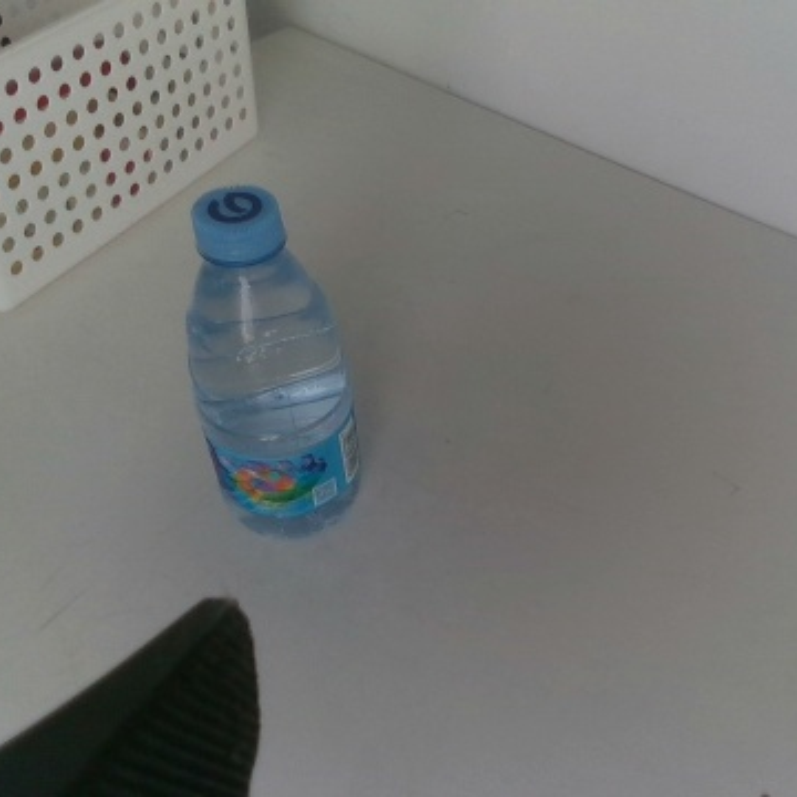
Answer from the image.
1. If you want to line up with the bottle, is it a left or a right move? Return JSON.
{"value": "left"}
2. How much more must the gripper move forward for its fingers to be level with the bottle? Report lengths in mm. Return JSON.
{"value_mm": 264}
